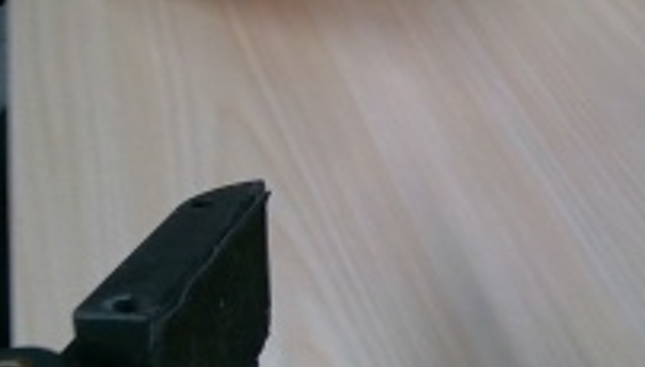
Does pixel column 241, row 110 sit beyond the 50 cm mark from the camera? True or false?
False

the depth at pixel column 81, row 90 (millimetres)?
Looks like 247 mm.

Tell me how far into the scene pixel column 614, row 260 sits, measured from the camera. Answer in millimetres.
I'd estimate 151 mm.

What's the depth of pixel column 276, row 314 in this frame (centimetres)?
17.2 cm.

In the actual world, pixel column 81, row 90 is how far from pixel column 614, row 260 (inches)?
7.1 in

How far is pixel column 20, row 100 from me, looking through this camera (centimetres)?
I'd say 25.2 cm.

